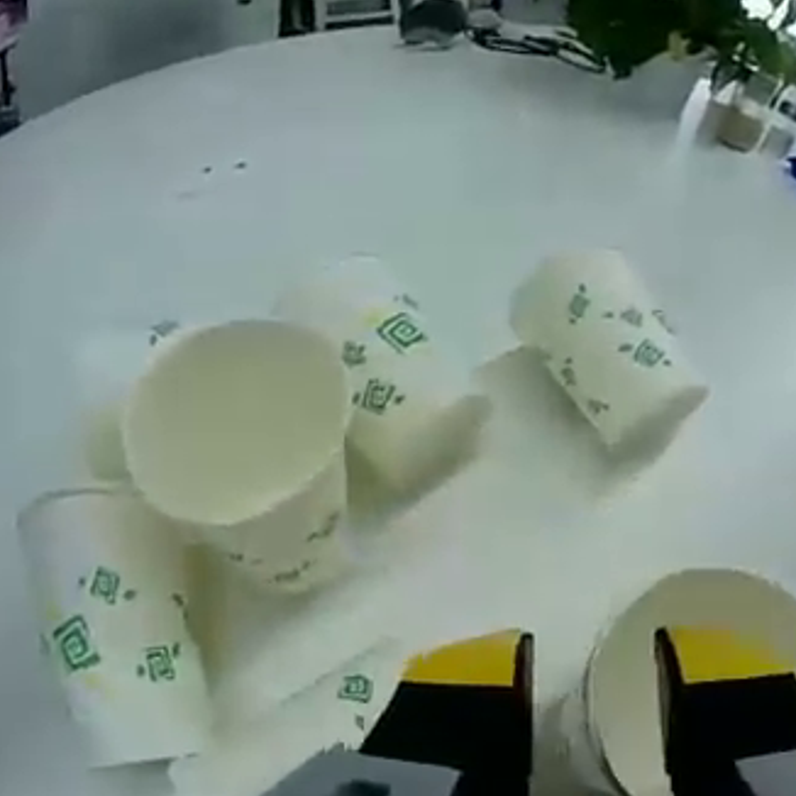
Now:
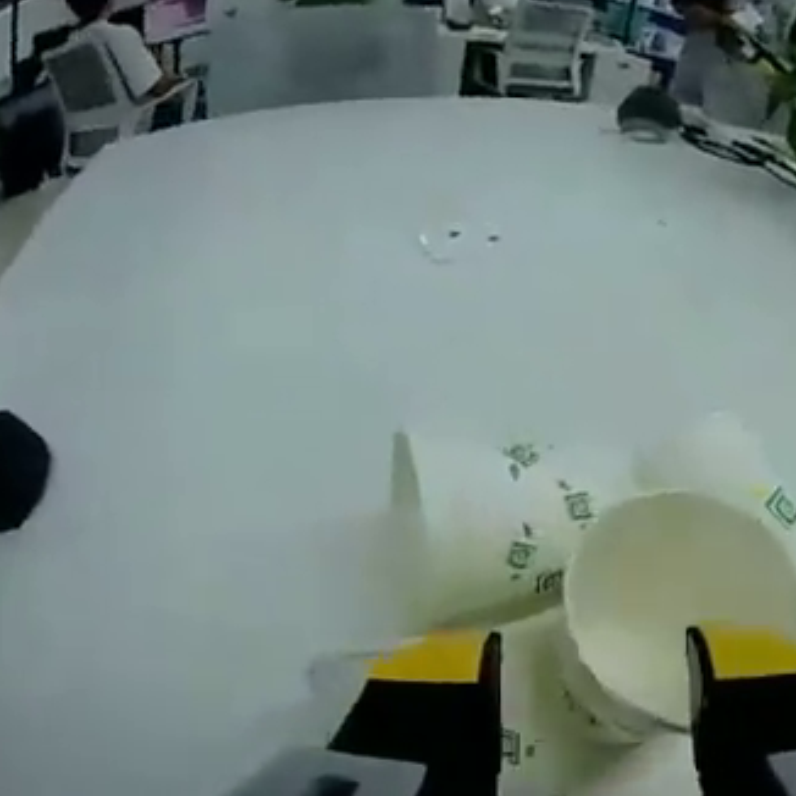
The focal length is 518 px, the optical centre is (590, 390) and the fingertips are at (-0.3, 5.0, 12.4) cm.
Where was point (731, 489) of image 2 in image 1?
[340, 318]
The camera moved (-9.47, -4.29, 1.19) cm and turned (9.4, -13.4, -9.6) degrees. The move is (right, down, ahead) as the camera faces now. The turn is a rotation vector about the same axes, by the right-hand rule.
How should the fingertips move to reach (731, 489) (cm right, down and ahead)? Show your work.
Match in image 1: (340, 318)
Lens distortion: too large to triangulate
Depth ~ 18.3 cm
Right of the camera ~ 5.2 cm
Down from the camera ~ 3.6 cm
From the fingertips = (right, down, depth) - fingertips = (5.2, 3.6, 18.3) - (-0.3, 5.0, 12.4) = (5.5, -1.4, 5.9) cm
Would closing now pinch that exact spot? no
